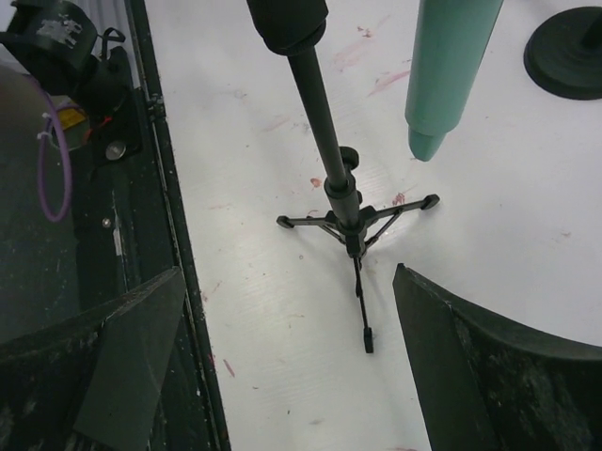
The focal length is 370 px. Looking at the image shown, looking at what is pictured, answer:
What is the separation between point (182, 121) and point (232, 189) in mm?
134

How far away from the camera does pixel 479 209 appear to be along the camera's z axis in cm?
36.1

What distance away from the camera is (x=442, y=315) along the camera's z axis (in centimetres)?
9.8

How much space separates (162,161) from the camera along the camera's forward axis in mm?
475

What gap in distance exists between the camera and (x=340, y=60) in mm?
459

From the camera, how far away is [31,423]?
66 mm

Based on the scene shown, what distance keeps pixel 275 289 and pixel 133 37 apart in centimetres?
46.7

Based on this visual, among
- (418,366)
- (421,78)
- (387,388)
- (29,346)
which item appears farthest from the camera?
(387,388)

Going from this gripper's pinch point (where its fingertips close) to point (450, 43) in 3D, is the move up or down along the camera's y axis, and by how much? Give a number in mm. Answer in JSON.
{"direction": "up", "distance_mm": 98}

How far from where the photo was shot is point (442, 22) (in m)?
0.149

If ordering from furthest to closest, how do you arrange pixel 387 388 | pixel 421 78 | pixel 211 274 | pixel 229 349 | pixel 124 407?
pixel 211 274 → pixel 229 349 → pixel 387 388 → pixel 421 78 → pixel 124 407

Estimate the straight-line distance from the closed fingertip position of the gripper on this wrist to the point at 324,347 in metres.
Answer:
0.225

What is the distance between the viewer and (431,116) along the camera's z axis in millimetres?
197

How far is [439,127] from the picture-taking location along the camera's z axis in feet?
0.670

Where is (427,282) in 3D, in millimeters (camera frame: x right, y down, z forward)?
(41, 18, 121)

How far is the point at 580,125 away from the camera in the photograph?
1.197ft

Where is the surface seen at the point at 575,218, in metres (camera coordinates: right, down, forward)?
(0.252, -0.008, 0.338)

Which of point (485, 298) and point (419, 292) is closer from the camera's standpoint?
point (419, 292)

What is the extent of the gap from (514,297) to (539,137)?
16.7 cm

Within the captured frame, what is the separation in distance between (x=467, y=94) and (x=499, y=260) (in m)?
0.208

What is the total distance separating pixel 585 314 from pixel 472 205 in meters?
0.132

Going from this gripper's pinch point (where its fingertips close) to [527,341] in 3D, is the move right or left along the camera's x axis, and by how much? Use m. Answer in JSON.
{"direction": "right", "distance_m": 0.051}

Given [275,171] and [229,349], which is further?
[275,171]

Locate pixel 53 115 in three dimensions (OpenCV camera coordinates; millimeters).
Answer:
(-347, -156, 505)

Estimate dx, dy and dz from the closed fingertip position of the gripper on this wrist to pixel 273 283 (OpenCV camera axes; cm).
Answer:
(-2.5, 3.8, 23.6)

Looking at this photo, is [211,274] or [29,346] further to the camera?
[211,274]

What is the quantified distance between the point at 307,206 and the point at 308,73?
0.277m
